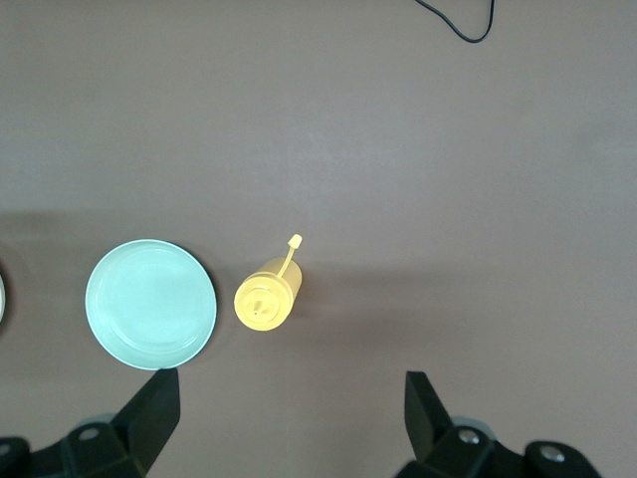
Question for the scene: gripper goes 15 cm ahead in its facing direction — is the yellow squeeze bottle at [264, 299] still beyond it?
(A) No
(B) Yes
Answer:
(B) Yes
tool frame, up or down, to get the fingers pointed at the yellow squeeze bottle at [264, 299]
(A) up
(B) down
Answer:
(B) down
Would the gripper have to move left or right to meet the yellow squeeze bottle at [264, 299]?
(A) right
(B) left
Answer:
(B) left
